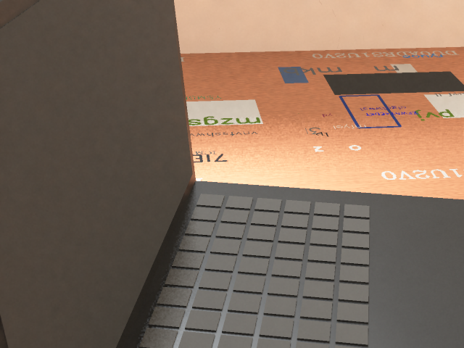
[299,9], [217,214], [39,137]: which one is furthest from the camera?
[299,9]

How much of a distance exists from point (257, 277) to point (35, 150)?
19.4cm

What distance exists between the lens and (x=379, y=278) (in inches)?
18.95

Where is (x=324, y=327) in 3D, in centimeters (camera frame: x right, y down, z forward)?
(4.7, 7.8, 43.8)

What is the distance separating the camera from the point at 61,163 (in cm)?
34.6

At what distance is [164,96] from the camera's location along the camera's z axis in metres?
0.51

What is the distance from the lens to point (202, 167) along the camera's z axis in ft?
2.10

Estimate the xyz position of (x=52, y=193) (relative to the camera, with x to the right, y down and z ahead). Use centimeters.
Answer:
(-7.0, 0.8, 33.5)

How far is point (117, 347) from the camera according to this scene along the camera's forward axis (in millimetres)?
414

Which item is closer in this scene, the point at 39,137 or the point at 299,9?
the point at 39,137

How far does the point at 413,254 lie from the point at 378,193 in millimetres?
78

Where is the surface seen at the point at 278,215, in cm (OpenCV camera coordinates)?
(3.0, 2.6, 54.7)

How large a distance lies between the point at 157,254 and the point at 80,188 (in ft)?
0.43

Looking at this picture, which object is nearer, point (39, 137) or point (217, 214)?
point (39, 137)

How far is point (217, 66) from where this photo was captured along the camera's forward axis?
0.85m

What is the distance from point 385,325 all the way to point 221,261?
0.342 feet

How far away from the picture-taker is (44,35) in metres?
0.33

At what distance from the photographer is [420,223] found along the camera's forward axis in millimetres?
539

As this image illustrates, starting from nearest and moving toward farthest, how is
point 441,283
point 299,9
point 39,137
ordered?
point 39,137
point 441,283
point 299,9

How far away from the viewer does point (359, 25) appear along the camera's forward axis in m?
0.89

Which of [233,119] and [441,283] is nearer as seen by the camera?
[441,283]

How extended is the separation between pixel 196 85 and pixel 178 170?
271mm

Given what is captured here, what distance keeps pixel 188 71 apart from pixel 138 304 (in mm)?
423
